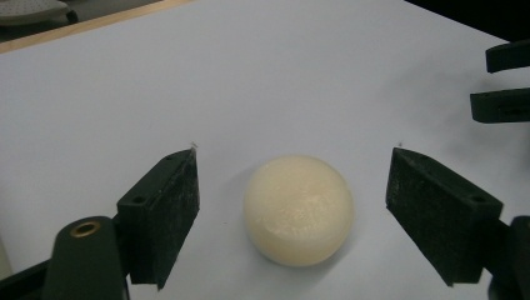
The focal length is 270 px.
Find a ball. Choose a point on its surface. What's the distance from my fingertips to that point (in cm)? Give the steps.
Where the fingertips would meet: at (288, 168), depth ~ 11.4 cm
Ball: at (299, 209), depth ~ 15.2 cm
Ahead = object depth - fingertip depth = 15.2 - 11.4 = 3.8 cm
Right of the fingertips ~ 1.0 cm
Down from the fingertips ~ 2.6 cm
Total distance = sqrt(ahead**2 + right**2 + down**2) = sqrt(3.8**2 + 1.0**2 + 2.6**2) = 4.7 cm
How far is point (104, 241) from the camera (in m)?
0.059
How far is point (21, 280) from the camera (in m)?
0.057
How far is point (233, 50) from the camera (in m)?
0.307
